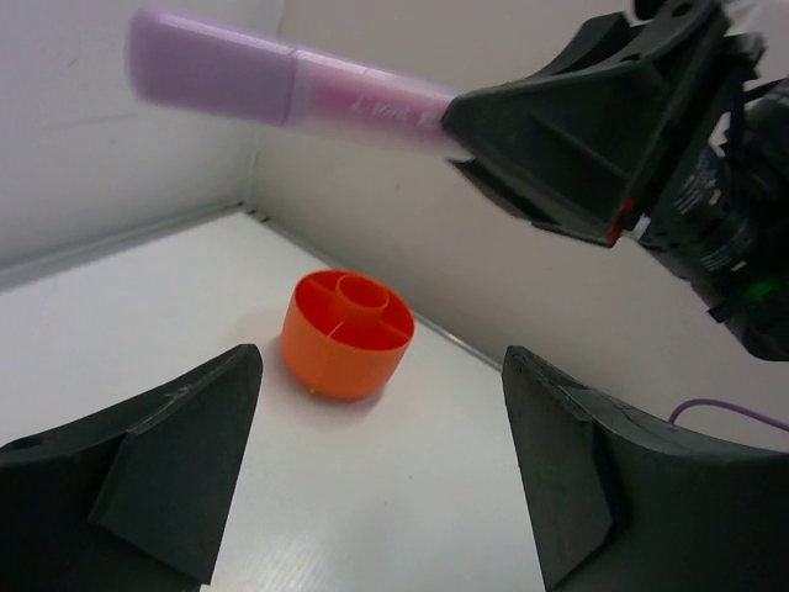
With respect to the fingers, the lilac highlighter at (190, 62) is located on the left.
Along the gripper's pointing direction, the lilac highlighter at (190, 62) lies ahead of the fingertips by 45 mm.
